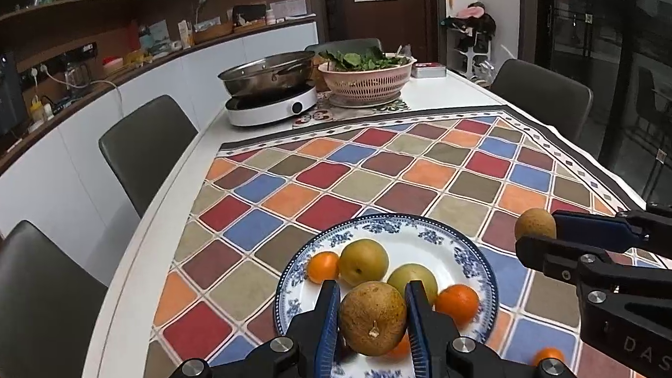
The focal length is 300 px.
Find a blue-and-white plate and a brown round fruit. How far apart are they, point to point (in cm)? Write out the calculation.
Blue-and-white plate: pixel (425, 242), depth ≈ 33.5 cm
Brown round fruit: pixel (374, 312), depth ≈ 9.8 cm
Offset in the image plane ≈ 5.9 cm
Depth offset = 33.5 − 9.8 = 23.7 cm
Distance = √(offset in the image plane² + depth offset²) = √(5.9² + 23.7²) = 24.4 cm
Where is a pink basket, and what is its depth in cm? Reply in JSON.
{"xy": [374, 86], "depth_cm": 65.1}
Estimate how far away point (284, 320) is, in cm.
26.0
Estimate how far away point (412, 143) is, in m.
0.55
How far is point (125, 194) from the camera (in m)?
0.87
